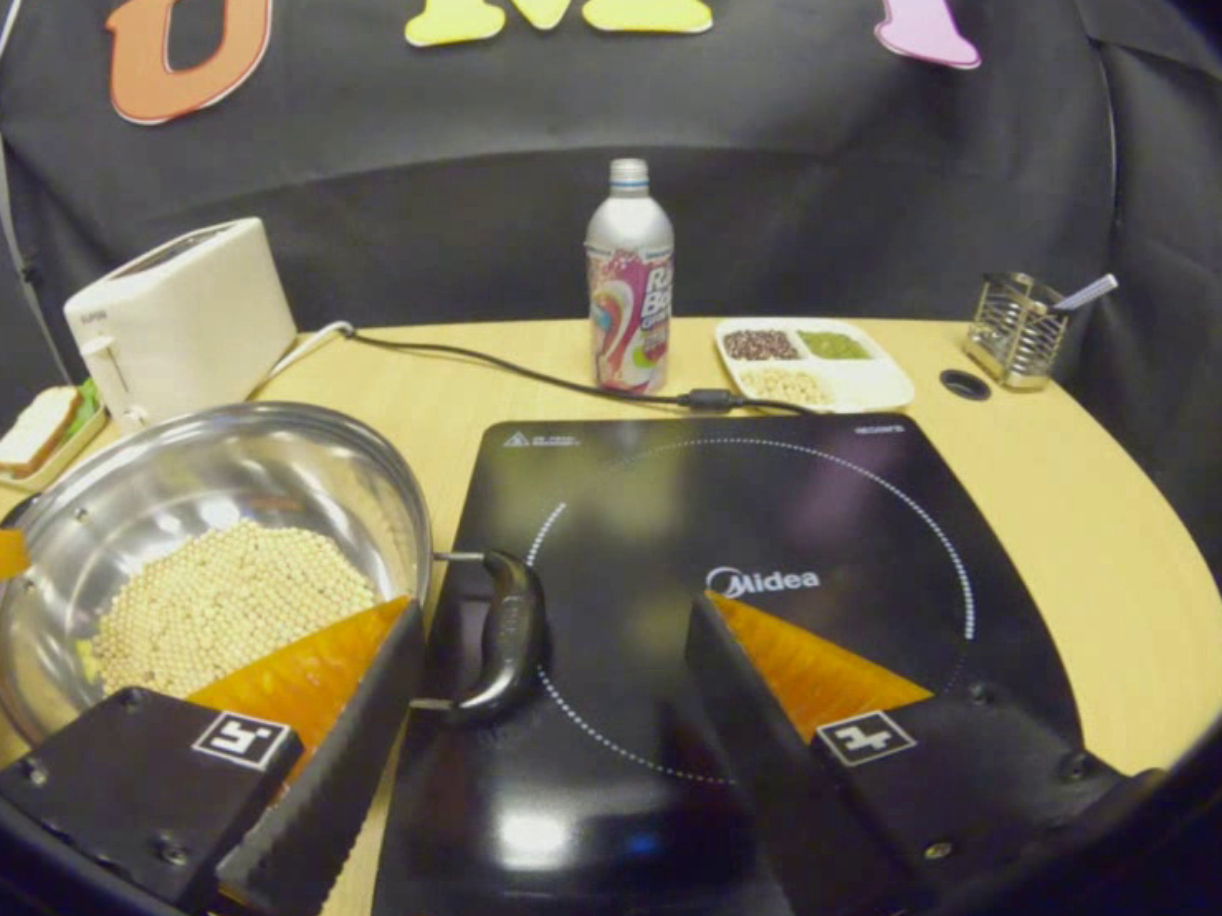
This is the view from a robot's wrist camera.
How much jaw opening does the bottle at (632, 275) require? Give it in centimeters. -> 6.0 cm
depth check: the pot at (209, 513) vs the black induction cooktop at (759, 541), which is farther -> the pot
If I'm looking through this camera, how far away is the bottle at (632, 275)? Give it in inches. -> 13.8 in
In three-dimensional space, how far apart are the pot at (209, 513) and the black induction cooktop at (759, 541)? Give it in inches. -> 12.2 in
